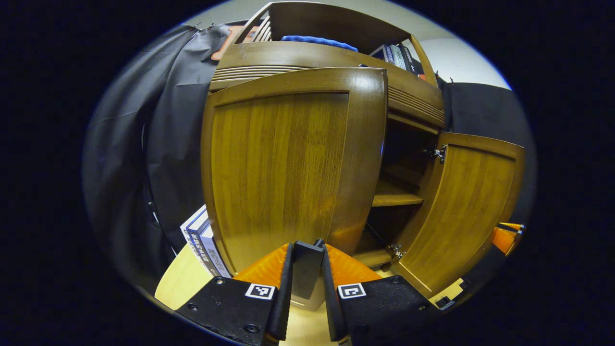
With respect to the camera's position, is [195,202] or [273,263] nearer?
[273,263]

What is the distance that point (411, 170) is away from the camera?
0.38 metres

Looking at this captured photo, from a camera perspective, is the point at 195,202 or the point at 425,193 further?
the point at 195,202

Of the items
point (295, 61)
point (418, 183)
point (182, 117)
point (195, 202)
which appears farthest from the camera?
point (195, 202)

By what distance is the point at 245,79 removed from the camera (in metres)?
0.19

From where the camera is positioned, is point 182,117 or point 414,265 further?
point 182,117

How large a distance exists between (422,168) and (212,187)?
0.49m

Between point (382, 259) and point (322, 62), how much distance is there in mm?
642

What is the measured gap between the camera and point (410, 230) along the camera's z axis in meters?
0.36

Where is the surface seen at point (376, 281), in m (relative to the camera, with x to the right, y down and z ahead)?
(0.039, 0.068, 0.060)

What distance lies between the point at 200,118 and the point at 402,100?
0.64m

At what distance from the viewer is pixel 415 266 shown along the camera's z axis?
0.953ft

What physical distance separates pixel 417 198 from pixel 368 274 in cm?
36.1

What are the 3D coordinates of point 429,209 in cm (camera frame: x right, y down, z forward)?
(31.5, 10.1, 29.6)

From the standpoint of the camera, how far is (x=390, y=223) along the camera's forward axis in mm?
472

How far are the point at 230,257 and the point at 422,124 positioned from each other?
0.56 m

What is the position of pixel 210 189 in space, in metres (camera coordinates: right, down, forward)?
(-0.173, 0.030, 0.233)

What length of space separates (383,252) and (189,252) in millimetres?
759

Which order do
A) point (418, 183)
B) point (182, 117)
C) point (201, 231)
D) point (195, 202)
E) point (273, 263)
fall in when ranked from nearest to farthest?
1. point (273, 263)
2. point (201, 231)
3. point (418, 183)
4. point (182, 117)
5. point (195, 202)

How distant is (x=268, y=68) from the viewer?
0.629ft

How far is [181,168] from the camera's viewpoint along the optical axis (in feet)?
1.51

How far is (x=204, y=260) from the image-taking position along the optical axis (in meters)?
0.31

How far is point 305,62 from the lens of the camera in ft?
0.65
